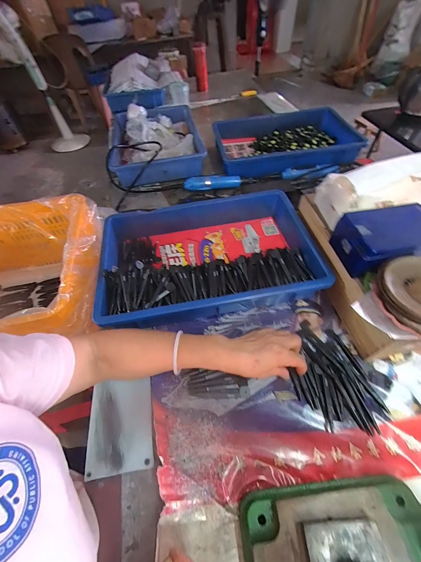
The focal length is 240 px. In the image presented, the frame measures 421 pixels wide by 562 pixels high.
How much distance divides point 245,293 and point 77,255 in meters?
0.337

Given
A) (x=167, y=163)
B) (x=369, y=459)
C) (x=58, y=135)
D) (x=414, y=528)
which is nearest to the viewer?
(x=414, y=528)

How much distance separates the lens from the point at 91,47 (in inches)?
69.04

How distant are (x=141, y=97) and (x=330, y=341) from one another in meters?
1.203

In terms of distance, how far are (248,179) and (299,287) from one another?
42.4 centimetres

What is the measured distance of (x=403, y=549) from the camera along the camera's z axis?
0.864 feet

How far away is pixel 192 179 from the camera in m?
0.703

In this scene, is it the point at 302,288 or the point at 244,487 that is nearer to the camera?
the point at 244,487

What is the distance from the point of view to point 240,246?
583 mm

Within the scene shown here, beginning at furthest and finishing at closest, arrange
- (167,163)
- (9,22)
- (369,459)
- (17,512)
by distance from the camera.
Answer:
(9,22)
(167,163)
(369,459)
(17,512)

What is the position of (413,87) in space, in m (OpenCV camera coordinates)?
(0.905, -0.860, 1.069)

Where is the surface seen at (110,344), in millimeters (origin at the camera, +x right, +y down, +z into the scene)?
(-145, 93, 349)

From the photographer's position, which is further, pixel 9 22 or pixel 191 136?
pixel 9 22

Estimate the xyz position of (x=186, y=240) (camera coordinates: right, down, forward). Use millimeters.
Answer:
(-60, -100, 599)

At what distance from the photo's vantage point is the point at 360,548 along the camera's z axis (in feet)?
0.828

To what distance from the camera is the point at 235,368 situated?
1.139 feet

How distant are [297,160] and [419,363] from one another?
597 mm

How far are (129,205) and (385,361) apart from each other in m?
0.716

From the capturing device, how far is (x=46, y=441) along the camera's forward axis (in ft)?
0.769

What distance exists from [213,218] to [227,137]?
0.424 metres

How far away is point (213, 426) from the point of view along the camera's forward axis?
0.364 m

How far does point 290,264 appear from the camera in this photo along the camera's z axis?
0.493m

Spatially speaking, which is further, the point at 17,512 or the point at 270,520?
the point at 270,520
